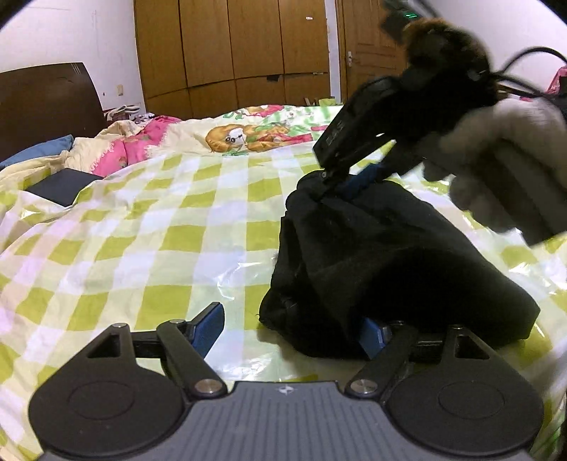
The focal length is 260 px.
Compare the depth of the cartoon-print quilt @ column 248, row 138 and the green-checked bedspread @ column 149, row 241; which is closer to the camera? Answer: The nearer one is the green-checked bedspread.
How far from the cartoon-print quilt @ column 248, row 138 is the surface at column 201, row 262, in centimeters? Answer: Approximately 55.2 centimeters.
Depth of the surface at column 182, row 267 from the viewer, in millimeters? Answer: 279 millimeters from the camera.
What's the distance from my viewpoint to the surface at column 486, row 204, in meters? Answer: That's 0.122 meters.
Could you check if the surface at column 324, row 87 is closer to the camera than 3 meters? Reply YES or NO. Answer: YES
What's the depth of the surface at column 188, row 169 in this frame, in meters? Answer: About 0.524 meters.
